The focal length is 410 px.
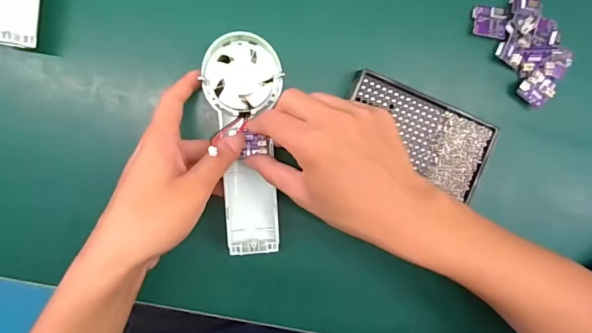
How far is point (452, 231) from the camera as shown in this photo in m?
0.28

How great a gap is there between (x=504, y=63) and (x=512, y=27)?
0.104 feet

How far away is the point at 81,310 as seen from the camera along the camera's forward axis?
0.828ft

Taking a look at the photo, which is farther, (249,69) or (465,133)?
(465,133)

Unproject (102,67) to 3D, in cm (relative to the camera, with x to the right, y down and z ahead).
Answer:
(-16.7, -8.5, 35.4)

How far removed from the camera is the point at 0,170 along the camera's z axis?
348 mm

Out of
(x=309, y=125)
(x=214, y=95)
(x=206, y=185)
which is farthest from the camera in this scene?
(x=214, y=95)

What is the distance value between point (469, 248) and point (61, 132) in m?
0.34

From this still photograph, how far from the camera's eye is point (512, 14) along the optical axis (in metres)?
0.37

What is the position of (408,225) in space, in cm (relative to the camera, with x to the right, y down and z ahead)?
(7.7, 4.1, 28.1)

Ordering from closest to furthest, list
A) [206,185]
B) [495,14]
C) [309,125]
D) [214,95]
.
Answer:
[309,125]
[206,185]
[214,95]
[495,14]

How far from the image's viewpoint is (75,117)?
1.158 feet

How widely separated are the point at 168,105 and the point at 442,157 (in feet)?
0.78

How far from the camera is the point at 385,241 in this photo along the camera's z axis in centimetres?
28.4

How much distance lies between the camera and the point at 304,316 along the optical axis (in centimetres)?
39.0

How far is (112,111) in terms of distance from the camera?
0.36 m

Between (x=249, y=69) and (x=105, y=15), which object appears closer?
(x=249, y=69)

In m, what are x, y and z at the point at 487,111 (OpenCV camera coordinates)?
(0.185, -0.053, 0.397)

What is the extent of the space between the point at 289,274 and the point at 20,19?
0.31m

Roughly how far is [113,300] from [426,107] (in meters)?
0.29

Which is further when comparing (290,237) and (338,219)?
(290,237)

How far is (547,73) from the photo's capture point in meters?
0.37
